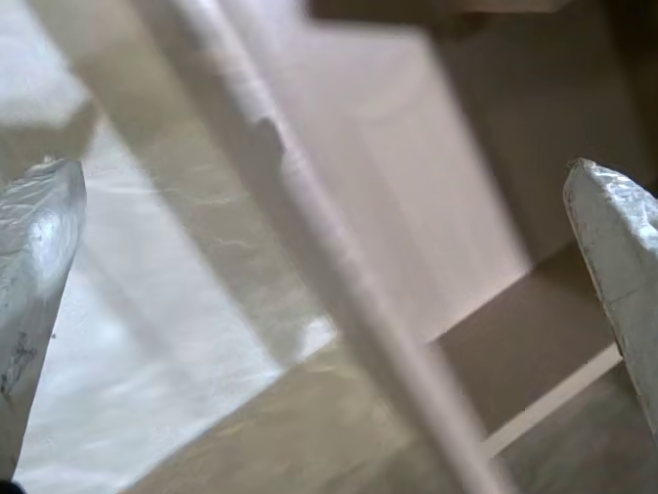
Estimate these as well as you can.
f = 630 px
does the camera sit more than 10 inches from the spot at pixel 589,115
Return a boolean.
True
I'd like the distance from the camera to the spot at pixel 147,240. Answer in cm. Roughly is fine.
66 centimeters.
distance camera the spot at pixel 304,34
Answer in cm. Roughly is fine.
43 centimeters.
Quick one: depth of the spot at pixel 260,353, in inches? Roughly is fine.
30 inches.
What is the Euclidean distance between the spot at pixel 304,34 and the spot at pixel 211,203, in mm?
287 millimeters.
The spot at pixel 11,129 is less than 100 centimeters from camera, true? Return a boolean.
True
